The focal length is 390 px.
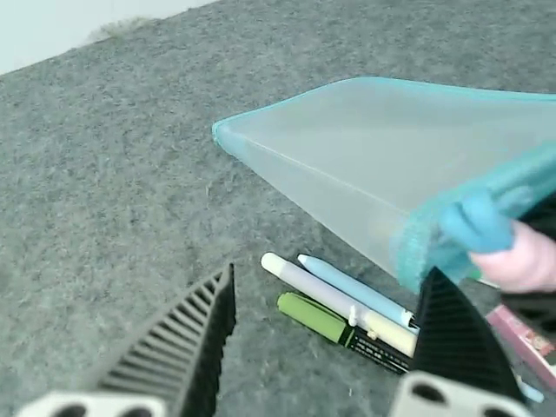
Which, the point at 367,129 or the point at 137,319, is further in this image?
the point at 367,129

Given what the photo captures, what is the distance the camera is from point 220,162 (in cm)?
32.3

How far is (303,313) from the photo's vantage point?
234 millimetres

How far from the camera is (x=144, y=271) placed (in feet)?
0.896

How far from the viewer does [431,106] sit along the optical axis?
0.323 metres

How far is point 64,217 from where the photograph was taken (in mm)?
309

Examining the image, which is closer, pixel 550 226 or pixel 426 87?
pixel 550 226

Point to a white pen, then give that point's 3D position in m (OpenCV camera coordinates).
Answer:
(304, 280), at (0.017, 0.044, 0.245)

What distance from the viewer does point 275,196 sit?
296 millimetres

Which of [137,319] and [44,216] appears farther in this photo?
[44,216]

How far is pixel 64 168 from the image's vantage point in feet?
1.112

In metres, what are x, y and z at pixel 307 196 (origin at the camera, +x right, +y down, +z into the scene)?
(0.023, -0.010, 0.293)

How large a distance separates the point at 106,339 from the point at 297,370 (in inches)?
4.84

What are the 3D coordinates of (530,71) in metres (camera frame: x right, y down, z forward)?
(0.221, -0.121, 0.342)

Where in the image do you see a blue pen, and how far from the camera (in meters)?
[347,289], 0.239 meters

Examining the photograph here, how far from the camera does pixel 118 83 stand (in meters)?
0.399

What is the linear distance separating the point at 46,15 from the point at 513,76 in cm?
45.3

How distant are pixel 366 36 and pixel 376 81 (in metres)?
0.074

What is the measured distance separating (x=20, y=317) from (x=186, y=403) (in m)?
0.247
